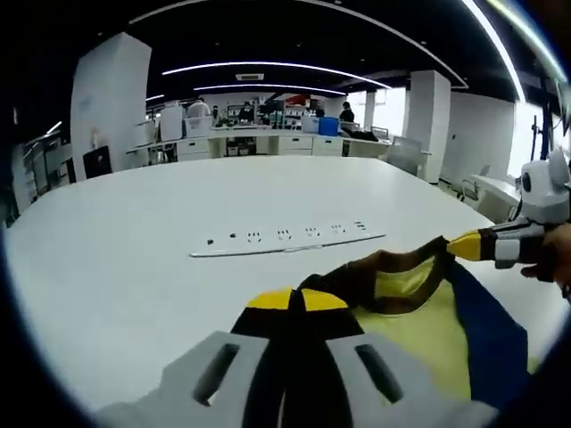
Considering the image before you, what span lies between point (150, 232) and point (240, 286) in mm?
208

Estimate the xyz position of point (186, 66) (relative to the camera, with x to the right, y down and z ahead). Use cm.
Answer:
(-254.4, -340.4, 288.5)

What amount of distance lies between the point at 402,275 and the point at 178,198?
1.477ft

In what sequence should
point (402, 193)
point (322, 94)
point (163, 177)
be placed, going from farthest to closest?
point (322, 94)
point (163, 177)
point (402, 193)

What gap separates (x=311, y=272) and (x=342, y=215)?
15.7 centimetres

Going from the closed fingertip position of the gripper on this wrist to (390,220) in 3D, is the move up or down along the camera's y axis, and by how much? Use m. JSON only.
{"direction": "up", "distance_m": 0.033}

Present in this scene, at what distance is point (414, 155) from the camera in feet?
7.058

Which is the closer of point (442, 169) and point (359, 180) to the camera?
point (359, 180)

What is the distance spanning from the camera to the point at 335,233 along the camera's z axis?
0.938 feet

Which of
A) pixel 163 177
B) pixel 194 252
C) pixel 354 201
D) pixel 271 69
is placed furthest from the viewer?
pixel 271 69

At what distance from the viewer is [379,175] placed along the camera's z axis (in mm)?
609

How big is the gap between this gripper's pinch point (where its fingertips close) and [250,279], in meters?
0.089

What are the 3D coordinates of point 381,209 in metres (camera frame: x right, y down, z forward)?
(0.183, -0.005, 0.367)

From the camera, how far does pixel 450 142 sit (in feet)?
10.156

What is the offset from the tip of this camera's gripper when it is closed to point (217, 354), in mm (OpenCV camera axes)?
(-24, -1, -77)

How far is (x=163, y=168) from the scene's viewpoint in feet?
2.064

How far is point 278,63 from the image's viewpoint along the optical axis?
3.613 metres

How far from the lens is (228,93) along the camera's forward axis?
485.9 cm

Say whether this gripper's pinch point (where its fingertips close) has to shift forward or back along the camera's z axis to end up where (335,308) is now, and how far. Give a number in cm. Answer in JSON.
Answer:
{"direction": "back", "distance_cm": 3.6}

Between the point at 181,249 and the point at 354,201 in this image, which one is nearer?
the point at 181,249

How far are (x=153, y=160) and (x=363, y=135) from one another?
2788 millimetres

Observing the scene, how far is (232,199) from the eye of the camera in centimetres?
38.5

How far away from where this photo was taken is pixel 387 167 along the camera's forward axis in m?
0.758

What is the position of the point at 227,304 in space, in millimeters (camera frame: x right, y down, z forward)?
(-65, 92, 162)

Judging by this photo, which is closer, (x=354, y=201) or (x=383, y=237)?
(x=383, y=237)

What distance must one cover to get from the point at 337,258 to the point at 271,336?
18.2cm

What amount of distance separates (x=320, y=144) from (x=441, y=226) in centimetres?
197.0
